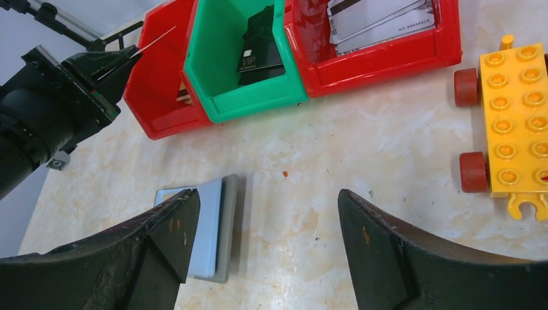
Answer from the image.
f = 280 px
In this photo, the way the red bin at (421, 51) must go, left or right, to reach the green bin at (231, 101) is left.
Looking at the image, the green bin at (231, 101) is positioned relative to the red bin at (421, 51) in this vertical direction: down.
